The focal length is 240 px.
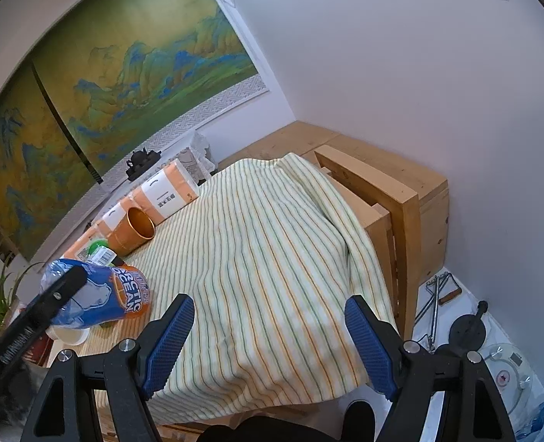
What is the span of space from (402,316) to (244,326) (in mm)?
346

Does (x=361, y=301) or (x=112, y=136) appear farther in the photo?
(x=112, y=136)

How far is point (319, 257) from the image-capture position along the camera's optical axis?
199 millimetres

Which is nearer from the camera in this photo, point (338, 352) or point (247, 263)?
point (338, 352)

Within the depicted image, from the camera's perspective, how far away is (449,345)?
0.554m

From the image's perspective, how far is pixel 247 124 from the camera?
1.704 m

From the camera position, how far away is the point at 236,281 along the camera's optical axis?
20.9cm

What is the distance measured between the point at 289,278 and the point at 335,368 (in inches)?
3.17

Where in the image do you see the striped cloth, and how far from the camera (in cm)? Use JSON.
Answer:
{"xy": [267, 267], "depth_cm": 20.7}

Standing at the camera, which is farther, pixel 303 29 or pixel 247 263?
pixel 303 29

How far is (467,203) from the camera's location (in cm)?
54.9

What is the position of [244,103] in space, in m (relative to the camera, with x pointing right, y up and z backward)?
(-0.199, 0.877, -1.619)

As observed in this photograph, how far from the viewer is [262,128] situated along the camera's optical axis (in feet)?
5.720

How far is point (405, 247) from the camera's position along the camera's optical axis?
0.854ft

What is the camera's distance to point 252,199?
0.335 m

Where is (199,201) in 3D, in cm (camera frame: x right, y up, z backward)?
(-13.6, 3.8, -43.1)

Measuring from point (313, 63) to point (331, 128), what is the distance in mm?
410

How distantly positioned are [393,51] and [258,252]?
2.347ft
